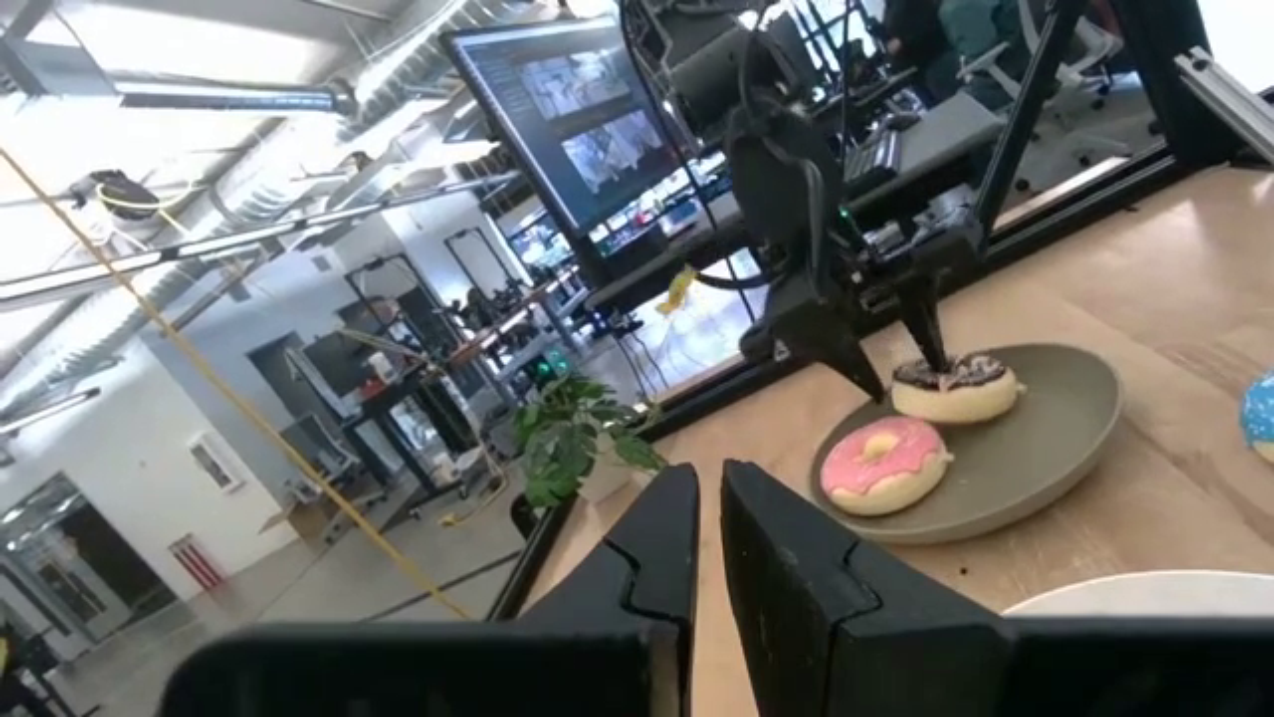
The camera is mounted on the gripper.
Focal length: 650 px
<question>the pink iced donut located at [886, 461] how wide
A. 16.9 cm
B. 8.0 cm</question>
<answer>B. 8.0 cm</answer>
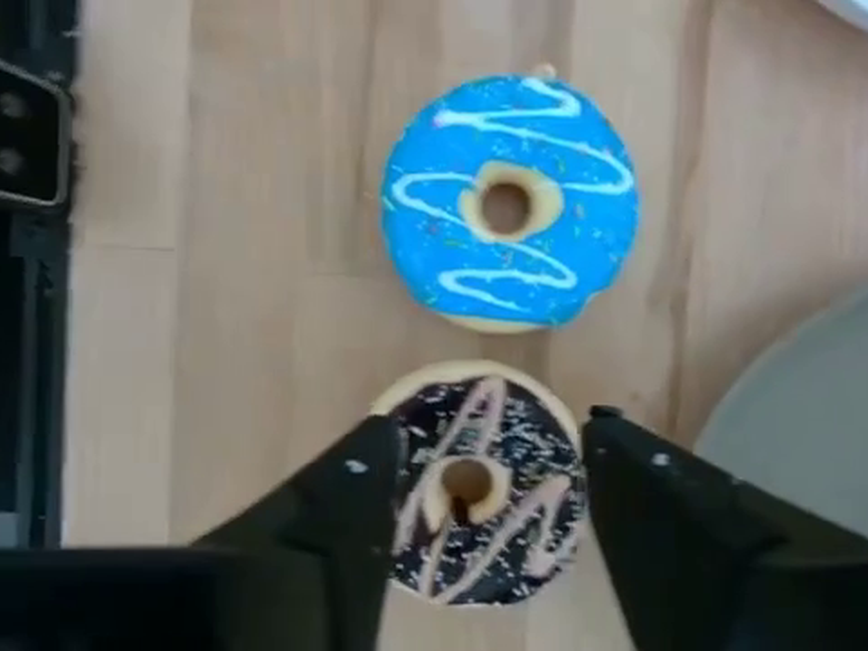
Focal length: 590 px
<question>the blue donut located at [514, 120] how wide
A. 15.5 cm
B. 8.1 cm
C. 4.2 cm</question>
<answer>B. 8.1 cm</answer>
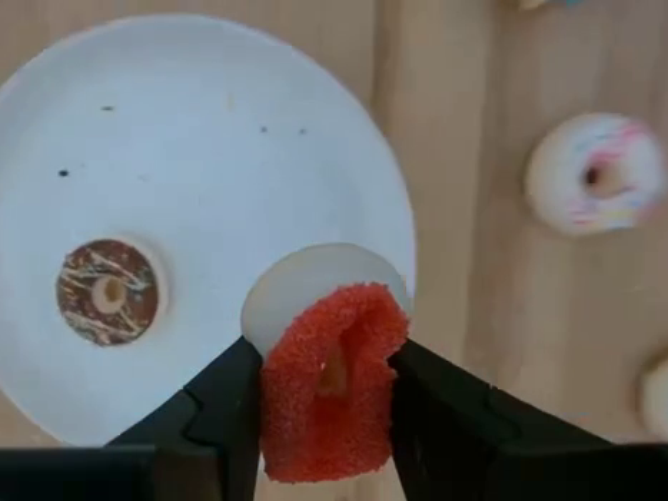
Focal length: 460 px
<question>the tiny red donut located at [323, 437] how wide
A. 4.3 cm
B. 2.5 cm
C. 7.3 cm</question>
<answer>B. 2.5 cm</answer>
